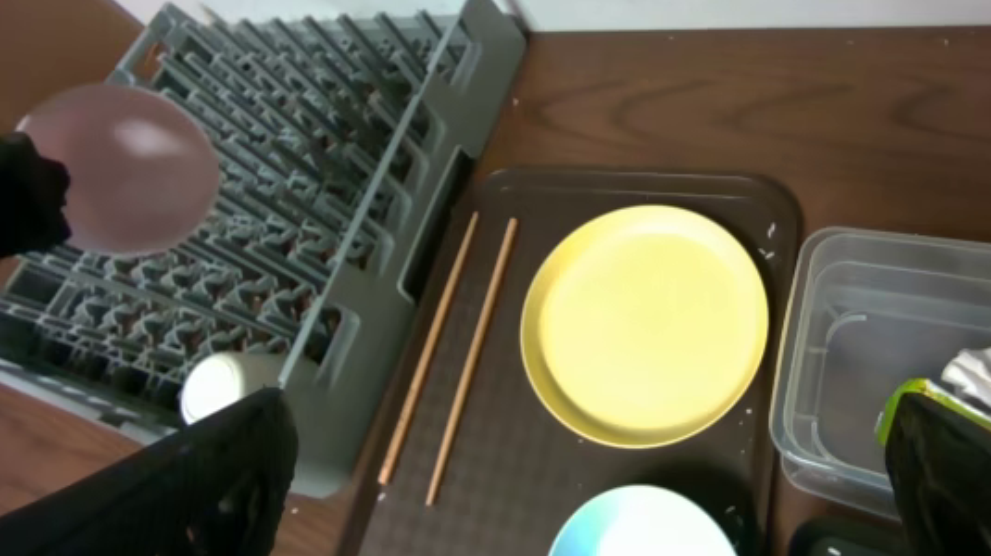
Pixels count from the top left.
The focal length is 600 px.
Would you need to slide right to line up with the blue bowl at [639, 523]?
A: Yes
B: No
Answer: A: Yes
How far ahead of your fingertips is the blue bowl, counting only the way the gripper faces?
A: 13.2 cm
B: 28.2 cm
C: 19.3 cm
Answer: C: 19.3 cm
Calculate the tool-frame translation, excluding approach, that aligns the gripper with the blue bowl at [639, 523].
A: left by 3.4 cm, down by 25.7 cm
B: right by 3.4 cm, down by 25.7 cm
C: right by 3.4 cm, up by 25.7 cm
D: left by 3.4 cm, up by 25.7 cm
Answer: B: right by 3.4 cm, down by 25.7 cm
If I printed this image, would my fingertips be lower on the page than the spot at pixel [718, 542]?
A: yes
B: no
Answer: B: no
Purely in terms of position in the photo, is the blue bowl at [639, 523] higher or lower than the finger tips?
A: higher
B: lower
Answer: B: lower
